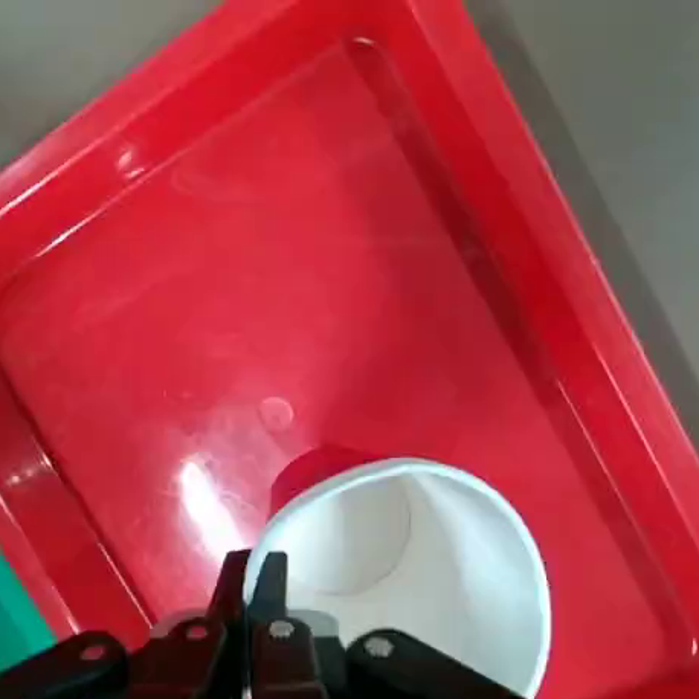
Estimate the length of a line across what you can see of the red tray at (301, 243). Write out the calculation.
Real span ≈ 25.7 cm
Edges: (41, 606), (617, 305)
Span in the image = √((617 - 41)² + (606 - 305)²) = 650 px
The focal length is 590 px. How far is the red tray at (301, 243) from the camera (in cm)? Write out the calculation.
Distance = focal length × real span / span in the image = 590 × 25.7 / 650 = 23.3 cm
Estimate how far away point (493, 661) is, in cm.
14.8
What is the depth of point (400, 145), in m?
0.222
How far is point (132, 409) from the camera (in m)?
0.263
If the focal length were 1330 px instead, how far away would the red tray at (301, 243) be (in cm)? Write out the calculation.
Distance = focal length × real span / span in the image = 1330 × 25.7 / 650 = 52.6 cm
